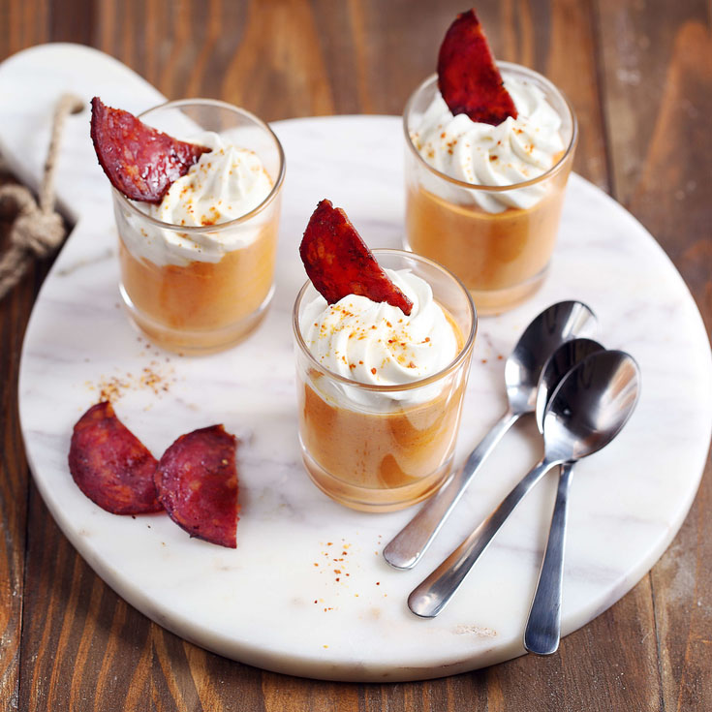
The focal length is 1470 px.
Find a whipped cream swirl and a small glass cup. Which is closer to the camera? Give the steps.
Whipped cream swirl: pixel (494, 146), depth ≈ 50.3 cm
Small glass cup: pixel (384, 417), depth ≈ 44.6 cm
Compare the depths: 44.6 < 50.3
Answer: small glass cup
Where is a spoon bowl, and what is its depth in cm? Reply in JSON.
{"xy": [591, 405], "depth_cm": 49.8}
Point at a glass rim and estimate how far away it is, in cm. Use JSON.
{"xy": [412, 383], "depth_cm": 43.4}
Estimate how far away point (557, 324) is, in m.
0.522
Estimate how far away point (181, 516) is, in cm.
47.5
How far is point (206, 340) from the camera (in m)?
0.522
